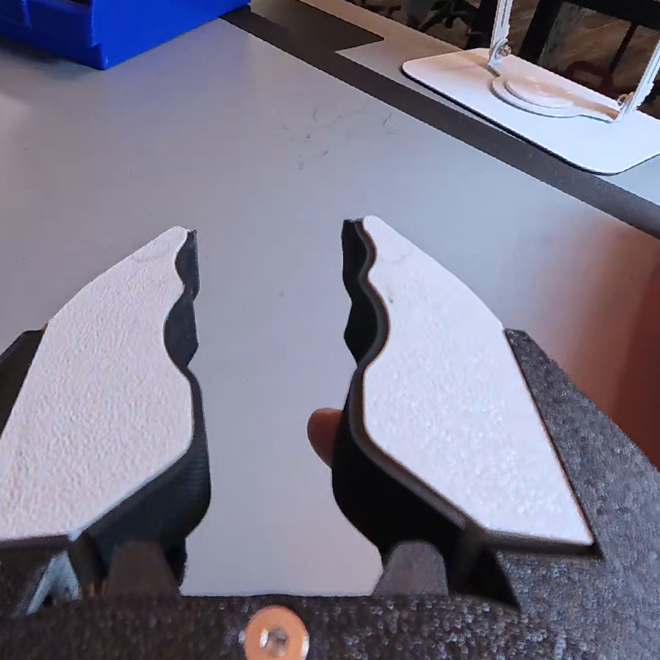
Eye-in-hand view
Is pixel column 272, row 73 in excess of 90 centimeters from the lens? no
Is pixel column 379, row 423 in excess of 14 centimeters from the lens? no
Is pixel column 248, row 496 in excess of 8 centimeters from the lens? yes
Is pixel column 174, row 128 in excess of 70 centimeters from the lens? no
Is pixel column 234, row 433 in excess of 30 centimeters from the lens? no
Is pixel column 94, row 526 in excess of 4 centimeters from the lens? yes
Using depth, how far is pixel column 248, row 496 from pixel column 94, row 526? 14.0 centimeters
